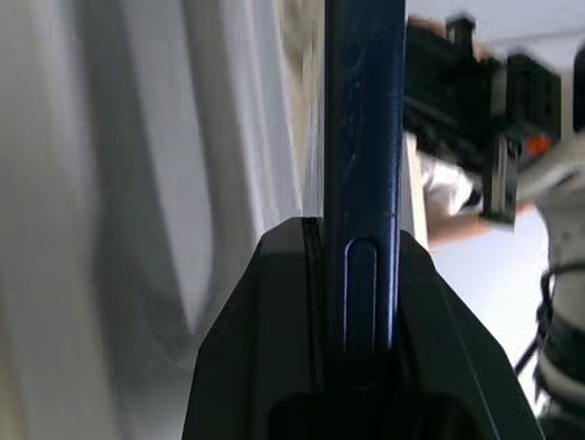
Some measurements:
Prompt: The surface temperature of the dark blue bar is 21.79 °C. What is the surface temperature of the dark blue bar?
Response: The dark blue bar's surface temperature is 21.79 °C.

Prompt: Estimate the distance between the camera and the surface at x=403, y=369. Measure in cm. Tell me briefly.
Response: 6.3 cm, roughly.

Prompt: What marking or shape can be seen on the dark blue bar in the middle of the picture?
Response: It has a narrow, elongated outline with a rounded top near its lower end.

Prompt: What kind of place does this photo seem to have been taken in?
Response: It seems to be an indoor space with robotic equipment in the background and a pale, draped-looking surface on the left.

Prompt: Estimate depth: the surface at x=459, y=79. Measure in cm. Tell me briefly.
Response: Close to 21.3 cm.

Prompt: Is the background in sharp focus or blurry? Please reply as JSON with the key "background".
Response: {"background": "blurry"}

